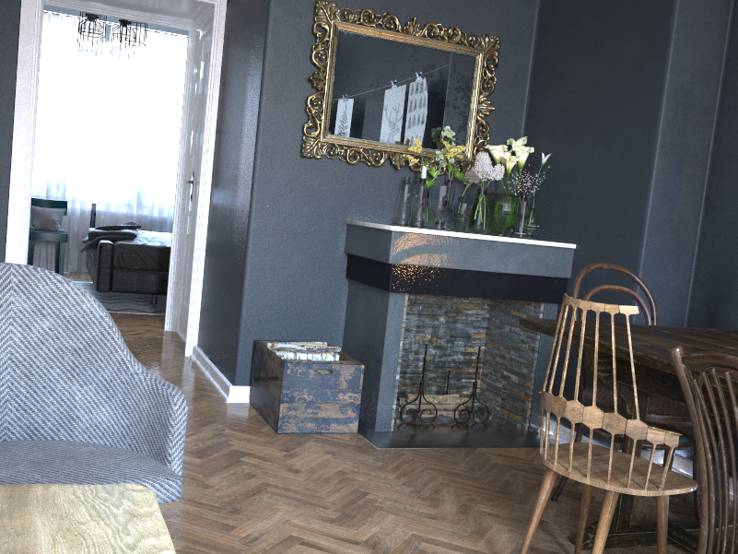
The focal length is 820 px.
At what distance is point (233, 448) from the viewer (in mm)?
3342

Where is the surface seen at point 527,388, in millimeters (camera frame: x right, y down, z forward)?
(806, 568, 4150)

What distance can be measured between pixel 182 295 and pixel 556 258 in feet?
9.69

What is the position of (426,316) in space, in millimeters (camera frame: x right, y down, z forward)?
(309, 215, 4425)

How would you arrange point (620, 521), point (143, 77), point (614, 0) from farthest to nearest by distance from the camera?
1. point (143, 77)
2. point (614, 0)
3. point (620, 521)

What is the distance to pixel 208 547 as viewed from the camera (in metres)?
2.37

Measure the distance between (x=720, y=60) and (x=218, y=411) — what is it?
2.79 m

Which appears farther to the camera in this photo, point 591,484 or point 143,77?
point 143,77

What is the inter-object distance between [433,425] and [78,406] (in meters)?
2.38

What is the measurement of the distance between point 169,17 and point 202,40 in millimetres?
266

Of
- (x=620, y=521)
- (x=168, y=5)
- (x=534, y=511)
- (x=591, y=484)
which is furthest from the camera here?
(x=168, y=5)

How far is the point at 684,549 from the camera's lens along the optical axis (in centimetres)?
275

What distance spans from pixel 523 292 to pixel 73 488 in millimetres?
3009

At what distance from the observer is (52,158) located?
8915 millimetres

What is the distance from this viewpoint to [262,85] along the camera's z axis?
4.01 meters

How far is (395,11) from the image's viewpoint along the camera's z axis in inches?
166

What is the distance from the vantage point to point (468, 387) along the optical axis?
15.0 ft

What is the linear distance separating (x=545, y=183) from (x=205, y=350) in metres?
2.19

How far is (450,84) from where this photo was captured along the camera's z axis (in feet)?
14.3

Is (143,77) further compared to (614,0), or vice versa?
(143,77)

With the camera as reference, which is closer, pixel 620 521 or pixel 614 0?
pixel 620 521

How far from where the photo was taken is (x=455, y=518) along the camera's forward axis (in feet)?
9.24

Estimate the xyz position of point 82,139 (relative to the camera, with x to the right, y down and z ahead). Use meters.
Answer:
(-3.18, -1.52, 9.07)
